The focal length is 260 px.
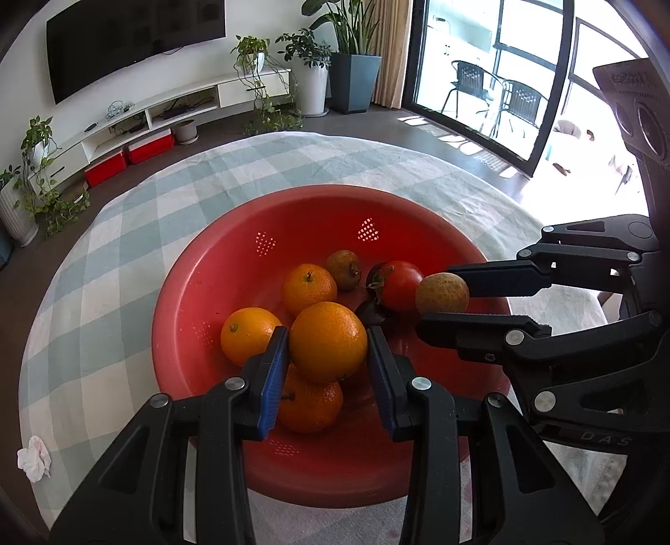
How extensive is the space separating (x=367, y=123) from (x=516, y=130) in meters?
1.352

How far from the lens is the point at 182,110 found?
1366mm

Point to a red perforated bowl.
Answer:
(201,294)

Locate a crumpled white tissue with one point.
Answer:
(34, 458)

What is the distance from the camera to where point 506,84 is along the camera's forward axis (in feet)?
4.492

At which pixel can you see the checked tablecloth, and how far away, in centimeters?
(125, 252), 21.6 centimeters

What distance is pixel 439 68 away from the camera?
5.829 ft

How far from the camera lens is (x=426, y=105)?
214.1 centimetres

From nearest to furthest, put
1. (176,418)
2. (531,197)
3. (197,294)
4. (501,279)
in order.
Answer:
(176,418), (501,279), (197,294), (531,197)

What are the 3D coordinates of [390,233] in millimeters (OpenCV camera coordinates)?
(48, -26, 190)

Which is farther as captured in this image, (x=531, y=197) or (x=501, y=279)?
(x=531, y=197)

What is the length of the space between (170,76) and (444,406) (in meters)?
2.200

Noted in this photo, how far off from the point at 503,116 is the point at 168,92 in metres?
2.719

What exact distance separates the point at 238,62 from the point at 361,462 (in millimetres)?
1931

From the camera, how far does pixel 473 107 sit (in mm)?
1781

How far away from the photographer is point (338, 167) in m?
0.323

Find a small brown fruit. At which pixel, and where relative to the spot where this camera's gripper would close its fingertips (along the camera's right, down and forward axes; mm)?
(344, 268), offset (12, -35, 52)

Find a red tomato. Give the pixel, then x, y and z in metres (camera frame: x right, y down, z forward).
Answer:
[398,283], at (0.041, 0.009, 0.146)

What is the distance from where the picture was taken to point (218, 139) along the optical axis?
153.0 cm

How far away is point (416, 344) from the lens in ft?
0.534

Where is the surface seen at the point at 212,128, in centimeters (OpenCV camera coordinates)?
(-90.3, -110.7, 168.8)

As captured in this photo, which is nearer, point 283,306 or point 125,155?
point 283,306
